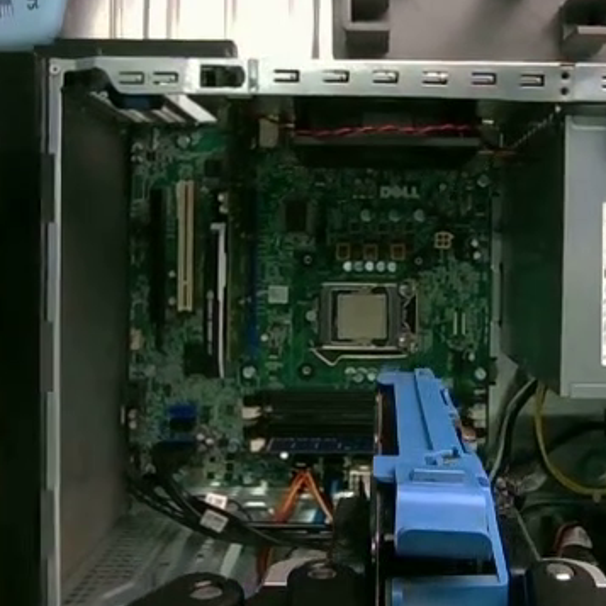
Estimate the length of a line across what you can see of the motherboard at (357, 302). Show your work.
Actual span ~ 24.3 cm
Endpoints: (131, 299), (493, 305)
Span in the image = sqrt((493 - 131)**2 + (305 - 299)**2) = 362 px
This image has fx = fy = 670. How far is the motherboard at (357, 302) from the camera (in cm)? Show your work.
Depth = focal length * actual span / span in the image = 670 * 24.3 / 362 = 45.0 cm
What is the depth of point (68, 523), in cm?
33.0
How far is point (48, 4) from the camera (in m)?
0.422
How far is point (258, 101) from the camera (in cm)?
31.2
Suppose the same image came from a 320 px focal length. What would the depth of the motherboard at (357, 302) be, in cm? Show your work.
Depth = focal length * actual span / span in the image = 320 * 24.3 / 362 = 21.5 cm
